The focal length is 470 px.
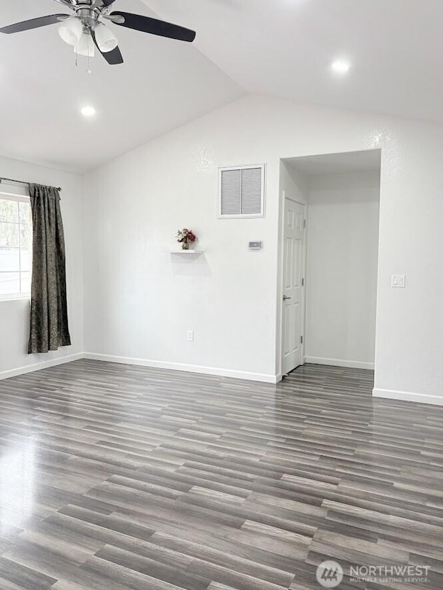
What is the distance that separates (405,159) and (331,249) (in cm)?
183

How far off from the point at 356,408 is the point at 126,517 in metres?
2.63

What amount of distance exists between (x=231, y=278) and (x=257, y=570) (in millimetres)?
3714

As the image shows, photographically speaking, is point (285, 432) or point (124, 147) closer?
point (285, 432)

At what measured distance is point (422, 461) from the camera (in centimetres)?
334

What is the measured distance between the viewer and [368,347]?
6.14 m

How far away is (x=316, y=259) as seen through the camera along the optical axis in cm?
639

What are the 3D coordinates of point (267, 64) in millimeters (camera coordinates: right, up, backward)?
(394, 1988, -4070)

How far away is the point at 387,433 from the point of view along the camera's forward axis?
3854 millimetres

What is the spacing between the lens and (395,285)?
4755mm

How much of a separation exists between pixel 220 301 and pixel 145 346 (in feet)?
4.17

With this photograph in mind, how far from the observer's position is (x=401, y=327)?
187 inches

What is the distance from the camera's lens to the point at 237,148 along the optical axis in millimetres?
5462

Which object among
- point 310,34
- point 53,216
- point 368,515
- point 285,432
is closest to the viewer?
point 368,515

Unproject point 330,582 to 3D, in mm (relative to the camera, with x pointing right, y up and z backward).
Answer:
(480, -1269, -2094)

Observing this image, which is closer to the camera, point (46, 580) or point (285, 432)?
point (46, 580)

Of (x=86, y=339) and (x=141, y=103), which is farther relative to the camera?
(x=86, y=339)

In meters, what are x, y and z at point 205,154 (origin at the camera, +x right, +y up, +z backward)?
(-0.19, 1.68, -5.65)

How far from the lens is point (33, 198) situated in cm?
567

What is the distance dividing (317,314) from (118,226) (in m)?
2.93

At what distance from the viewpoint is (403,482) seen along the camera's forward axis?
302cm

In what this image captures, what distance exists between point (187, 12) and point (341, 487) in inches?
136

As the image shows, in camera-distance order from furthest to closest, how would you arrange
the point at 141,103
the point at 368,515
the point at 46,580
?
the point at 141,103 → the point at 368,515 → the point at 46,580
